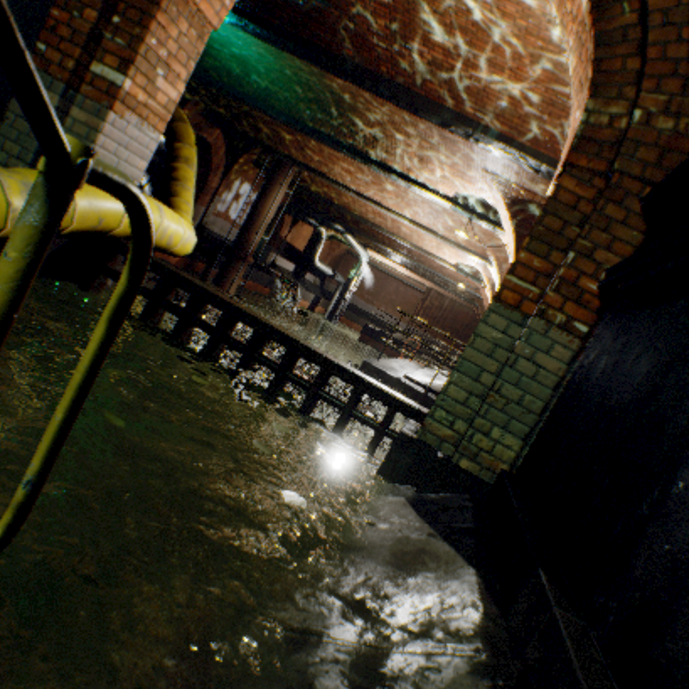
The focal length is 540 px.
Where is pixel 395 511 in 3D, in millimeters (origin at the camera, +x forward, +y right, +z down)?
(3025, 293, 958)

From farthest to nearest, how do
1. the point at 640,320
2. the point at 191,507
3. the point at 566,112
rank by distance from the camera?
the point at 566,112, the point at 640,320, the point at 191,507

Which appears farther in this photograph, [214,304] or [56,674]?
[214,304]

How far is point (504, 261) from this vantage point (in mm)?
17207

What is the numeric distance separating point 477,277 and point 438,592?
2221 centimetres

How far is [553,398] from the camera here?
349cm

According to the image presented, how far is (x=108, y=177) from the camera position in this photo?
3.33 ft

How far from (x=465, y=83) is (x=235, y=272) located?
1594 cm

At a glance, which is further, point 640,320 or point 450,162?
point 450,162

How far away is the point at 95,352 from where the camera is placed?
126 centimetres

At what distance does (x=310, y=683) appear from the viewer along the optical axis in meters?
1.41

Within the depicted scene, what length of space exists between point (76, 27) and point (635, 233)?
13.8ft

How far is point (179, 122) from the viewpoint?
813cm

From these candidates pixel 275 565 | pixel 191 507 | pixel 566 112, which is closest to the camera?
pixel 275 565

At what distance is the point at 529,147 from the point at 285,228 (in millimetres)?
27746

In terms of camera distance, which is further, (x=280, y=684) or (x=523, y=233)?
(x=523, y=233)

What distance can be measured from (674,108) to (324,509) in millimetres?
3184

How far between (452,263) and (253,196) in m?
12.1

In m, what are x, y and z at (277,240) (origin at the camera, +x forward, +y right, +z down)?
(35.11, -4.22, -6.59)

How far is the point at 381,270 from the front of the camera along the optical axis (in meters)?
48.8

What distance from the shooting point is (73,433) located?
2684 millimetres

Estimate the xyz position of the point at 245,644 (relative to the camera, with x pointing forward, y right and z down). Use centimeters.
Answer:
(154, -29, 87)

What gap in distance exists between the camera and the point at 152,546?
188 cm
